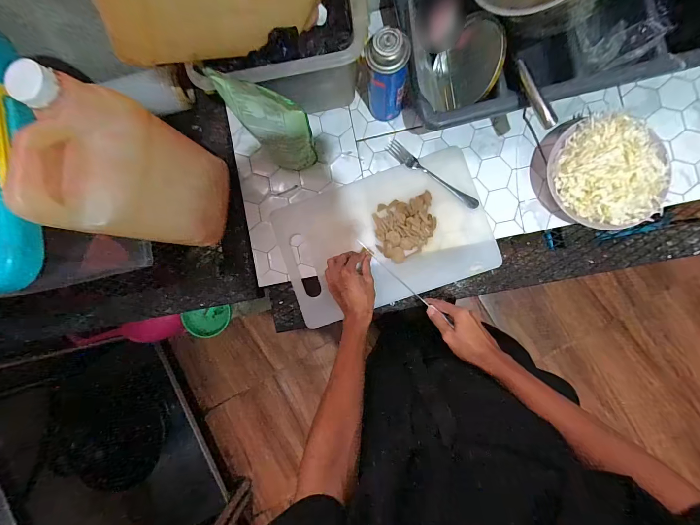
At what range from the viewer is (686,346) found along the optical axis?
125.5cm

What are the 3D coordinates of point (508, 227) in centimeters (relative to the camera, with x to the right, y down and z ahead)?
(30.1, -6.6, 59.5)

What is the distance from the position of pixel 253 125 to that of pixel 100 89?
19.4 cm

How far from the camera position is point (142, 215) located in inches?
17.67

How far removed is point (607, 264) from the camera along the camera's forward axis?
1.924 feet

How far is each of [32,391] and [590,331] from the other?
6.287 feet

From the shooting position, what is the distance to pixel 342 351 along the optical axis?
18.81 inches

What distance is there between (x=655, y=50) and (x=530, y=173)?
0.233 m

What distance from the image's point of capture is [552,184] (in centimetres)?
55.5

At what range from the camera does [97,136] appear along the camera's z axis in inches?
14.61

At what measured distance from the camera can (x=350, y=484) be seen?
0.342 metres

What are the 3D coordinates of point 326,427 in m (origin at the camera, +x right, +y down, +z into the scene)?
(-0.028, 0.195, 0.370)

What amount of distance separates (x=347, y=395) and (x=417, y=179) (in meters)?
0.416

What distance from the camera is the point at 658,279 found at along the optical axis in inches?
48.75

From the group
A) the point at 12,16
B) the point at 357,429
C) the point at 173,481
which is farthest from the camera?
the point at 173,481

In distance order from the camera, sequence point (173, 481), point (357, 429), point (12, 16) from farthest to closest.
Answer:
point (173, 481) → point (12, 16) → point (357, 429)

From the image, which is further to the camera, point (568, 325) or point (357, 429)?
point (568, 325)

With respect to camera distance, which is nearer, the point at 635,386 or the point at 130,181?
the point at 130,181

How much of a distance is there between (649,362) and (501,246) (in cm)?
122.2

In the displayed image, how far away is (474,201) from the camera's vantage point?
0.598 metres

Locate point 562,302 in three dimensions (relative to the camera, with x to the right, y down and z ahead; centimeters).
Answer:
(87.3, 16.3, 128.6)

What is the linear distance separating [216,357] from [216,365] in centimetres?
3.6

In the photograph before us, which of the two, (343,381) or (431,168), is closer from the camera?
(343,381)
